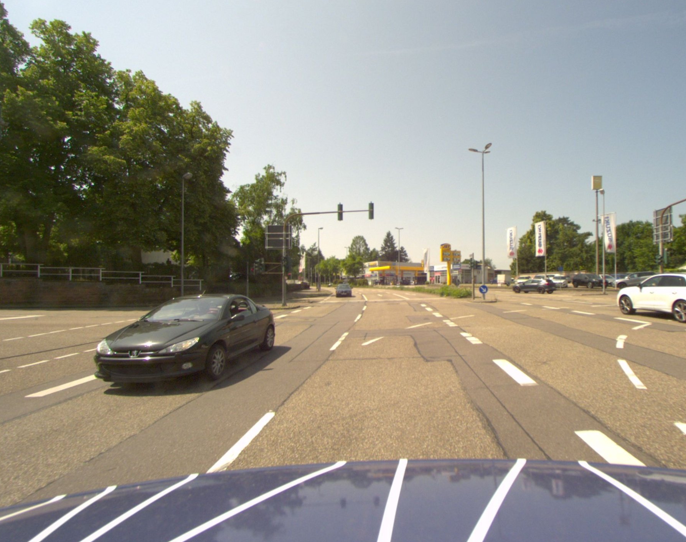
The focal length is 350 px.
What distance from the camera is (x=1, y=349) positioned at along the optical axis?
11.0 metres

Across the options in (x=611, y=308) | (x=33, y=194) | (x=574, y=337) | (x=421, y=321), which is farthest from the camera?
(x=33, y=194)

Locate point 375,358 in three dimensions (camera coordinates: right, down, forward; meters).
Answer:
(0.77, 1.90, 7.53)

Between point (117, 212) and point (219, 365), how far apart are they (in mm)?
27237

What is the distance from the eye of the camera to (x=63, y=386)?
269 inches

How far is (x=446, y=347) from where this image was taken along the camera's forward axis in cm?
804

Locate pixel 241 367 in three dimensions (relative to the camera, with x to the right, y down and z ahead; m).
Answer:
(-1.96, 1.98, 7.52)

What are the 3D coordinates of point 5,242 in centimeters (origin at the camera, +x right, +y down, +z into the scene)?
(-2834, -229, 3610)

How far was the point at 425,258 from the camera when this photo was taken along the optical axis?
2865 inches

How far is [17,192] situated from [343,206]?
66.8ft

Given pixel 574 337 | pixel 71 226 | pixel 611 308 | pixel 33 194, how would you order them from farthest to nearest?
1. pixel 71 226
2. pixel 33 194
3. pixel 611 308
4. pixel 574 337

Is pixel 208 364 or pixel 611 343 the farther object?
pixel 611 343

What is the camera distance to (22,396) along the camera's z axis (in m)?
6.44

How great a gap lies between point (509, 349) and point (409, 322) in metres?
6.42

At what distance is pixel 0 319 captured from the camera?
18697 millimetres

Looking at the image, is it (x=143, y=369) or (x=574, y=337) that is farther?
(x=574, y=337)

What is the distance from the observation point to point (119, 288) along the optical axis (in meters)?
28.3

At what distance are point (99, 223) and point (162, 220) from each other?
13.6 ft

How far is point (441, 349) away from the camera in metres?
7.87

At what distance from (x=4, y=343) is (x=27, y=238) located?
23596 millimetres

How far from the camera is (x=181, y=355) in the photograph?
5684mm

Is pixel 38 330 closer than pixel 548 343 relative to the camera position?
No

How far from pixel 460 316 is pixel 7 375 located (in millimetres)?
13293
